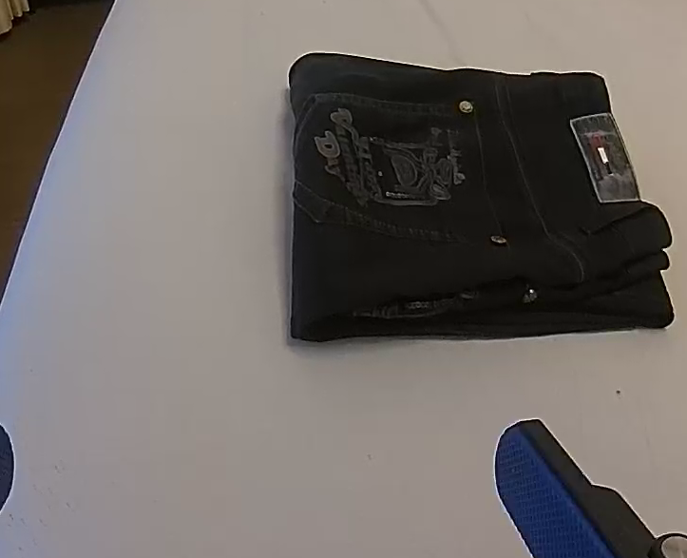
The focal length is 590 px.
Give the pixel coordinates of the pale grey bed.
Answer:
(368,548)

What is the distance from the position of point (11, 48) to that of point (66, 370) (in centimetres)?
166.8

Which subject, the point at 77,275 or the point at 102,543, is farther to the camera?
the point at 77,275

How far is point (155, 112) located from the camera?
44.4 centimetres

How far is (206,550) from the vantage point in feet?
0.814

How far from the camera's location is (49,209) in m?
0.370

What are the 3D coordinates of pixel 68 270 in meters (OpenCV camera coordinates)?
(-0.174, -0.005, 0.340)

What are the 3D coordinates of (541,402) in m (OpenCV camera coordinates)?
(0.114, 0.069, 0.313)

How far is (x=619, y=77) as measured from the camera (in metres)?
0.551

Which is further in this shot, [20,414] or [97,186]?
[97,186]

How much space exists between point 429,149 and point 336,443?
20.1 cm

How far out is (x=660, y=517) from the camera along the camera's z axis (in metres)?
0.272

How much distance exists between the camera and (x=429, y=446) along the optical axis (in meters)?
0.293

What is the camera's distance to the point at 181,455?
27.7 centimetres

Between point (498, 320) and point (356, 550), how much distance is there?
0.155 metres

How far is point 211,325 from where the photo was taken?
1.070 ft

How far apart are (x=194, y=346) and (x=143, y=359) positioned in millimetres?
29
